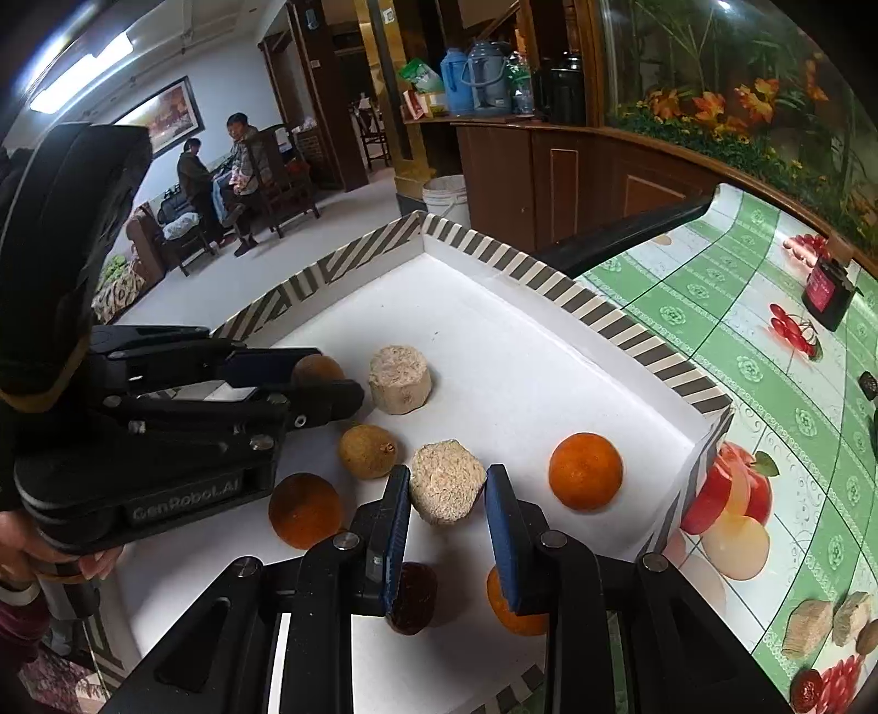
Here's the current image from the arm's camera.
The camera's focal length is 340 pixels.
If the mandarin @ column 585, row 470 is to end up where the small tan fruit @ column 365, row 451 is now, must it go right or left in the camera view?
Answer: left
At a constant speed, which of the round pale chunk @ column 400, row 379 or the dark red fruit @ column 415, row 601 would the camera reach sooner if heading straight for it?
Answer: the dark red fruit
